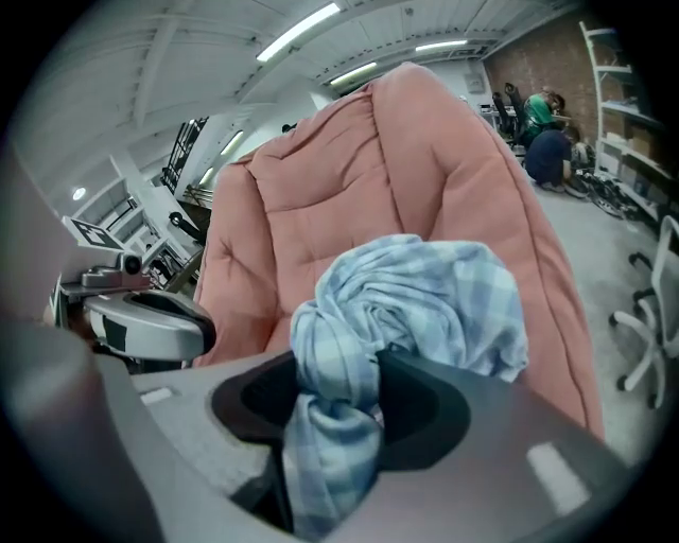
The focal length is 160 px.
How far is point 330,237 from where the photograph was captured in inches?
14.95

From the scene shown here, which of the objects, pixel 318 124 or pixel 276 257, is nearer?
pixel 318 124

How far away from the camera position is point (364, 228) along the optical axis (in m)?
0.33

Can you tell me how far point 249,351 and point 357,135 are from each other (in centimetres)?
54.2

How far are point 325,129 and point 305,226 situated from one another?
23.8 cm

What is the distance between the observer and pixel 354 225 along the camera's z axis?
13.44 inches

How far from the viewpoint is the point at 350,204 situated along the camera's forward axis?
34.2 cm

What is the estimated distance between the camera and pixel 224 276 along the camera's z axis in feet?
1.14

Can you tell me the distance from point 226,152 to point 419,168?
5.91 m

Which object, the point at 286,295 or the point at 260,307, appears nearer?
the point at 260,307

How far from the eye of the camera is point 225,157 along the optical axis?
3.56 meters

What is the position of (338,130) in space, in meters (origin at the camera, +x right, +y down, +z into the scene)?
(-0.005, -0.309, 0.284)

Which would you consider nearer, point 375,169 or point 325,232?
point 375,169

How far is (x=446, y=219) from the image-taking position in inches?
6.54

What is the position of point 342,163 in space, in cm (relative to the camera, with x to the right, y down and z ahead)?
(0.2, -23.9, 31.4)

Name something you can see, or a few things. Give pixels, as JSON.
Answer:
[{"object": "cloth", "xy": [419, 298]}]

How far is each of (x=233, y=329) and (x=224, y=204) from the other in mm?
348

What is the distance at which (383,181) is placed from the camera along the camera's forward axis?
0.30 meters
